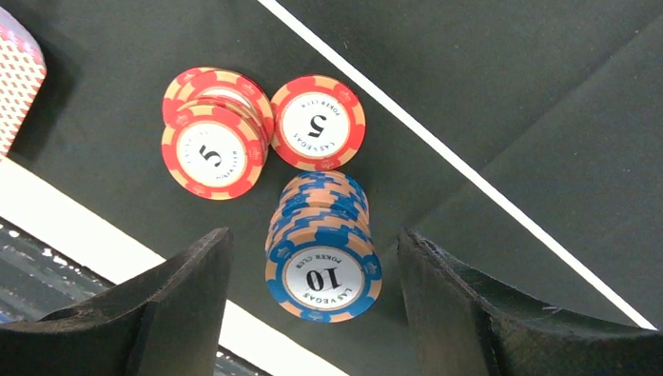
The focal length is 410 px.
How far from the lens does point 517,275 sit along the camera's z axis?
19.6 cm

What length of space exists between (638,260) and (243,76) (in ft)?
0.62

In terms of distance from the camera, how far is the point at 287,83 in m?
0.16

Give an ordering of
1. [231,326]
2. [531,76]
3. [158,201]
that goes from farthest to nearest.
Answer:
[231,326] > [158,201] > [531,76]

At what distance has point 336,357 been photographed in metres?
0.23

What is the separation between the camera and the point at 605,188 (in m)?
0.17

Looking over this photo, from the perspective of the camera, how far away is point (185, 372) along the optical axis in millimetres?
95

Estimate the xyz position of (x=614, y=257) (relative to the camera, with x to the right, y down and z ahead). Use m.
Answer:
(0.127, 0.031, 0.188)

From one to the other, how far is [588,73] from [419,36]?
6.4cm

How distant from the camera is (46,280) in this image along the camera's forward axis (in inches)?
8.38

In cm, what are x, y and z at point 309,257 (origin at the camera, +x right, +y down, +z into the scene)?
(-0.7, 2.3, 13.5)

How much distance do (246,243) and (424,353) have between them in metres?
0.11

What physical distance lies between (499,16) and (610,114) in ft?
0.19

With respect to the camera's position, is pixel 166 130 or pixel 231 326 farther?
pixel 231 326

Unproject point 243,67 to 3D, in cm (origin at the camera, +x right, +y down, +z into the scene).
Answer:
(-3.4, -4.7, 15.8)

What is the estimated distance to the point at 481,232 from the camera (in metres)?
0.19

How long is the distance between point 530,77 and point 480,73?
0.02 meters

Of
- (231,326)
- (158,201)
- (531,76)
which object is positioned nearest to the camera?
(531,76)

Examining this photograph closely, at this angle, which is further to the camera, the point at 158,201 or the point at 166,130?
the point at 158,201

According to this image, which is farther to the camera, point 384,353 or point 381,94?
point 384,353

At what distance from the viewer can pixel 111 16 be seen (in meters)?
0.15

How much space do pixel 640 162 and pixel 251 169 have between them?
154 millimetres

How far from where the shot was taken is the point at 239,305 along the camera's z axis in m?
0.22
